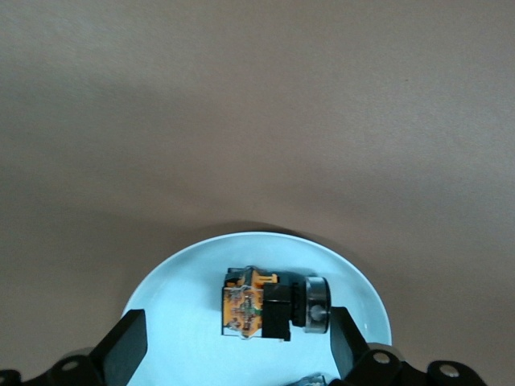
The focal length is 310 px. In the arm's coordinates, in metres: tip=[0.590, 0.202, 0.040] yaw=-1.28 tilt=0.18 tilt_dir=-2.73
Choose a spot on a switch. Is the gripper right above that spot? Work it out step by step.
Switch: pixel (274, 310)
Spot straight below the gripper: (241, 289)
Error right in the picture ≈ 0.019 m
Error up in the picture ≈ -0.013 m
Picture right, in the arm's axes = (cos(yaw), sin(yaw)) = (cos(-1.28), sin(-1.28)) = (0.287, -0.958)
Picture up, in the arm's axes = (-sin(yaw), cos(yaw)) = (0.958, 0.287)
Move = error right · picture right + error up · picture up = 0.019 · (0.287, -0.958) + (-0.013) · (0.958, 0.287) = (-0.007, -0.022) m
Target = tip + move = (0.590, 0.202) + (-0.007, -0.022) = (0.583, 0.180) m
Distance to move = √((-0.007)² + (-0.022)²) = 0.023 m
Lined up (within 0.02 m)? 0.023 ≥ 0.02, so no
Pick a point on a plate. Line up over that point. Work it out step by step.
Plate: pixel (177, 305)
Spot straight below the gripper: (241, 289)
Error right in the picture ≈ -0.046 m
Error up in the picture ≈ -0.026 m
Picture right, in the arm's axes = (cos(yaw), sin(yaw)) = (cos(-1.28), sin(-1.28)) = (0.287, -0.958)
Picture up, in the arm's axes = (-sin(yaw), cos(yaw)) = (0.958, 0.287)
Move = error right · picture right + error up · picture up = -0.046 · (0.287, -0.958) + (-0.026) · (0.958, 0.287) = (-0.038, 0.037) m
Target = tip + move = (0.590, 0.202) + (-0.038, 0.037) = (0.552, 0.239) m
Distance to move = √((-0.038)² + 0.037²) = 0.053 m
Already lined up (within 0.02 m)? 0.053 ≥ 0.02, so no
